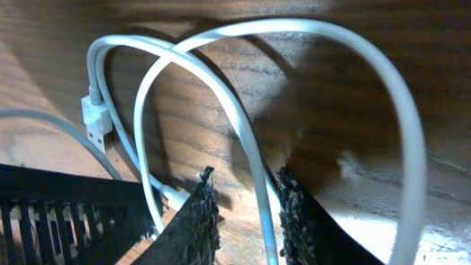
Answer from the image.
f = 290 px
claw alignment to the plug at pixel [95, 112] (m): 0.064 to the left, then 0.014 up
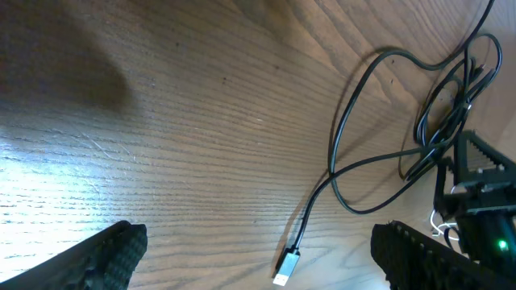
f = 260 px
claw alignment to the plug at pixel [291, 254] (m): 0.031 to the right, then 0.132 down
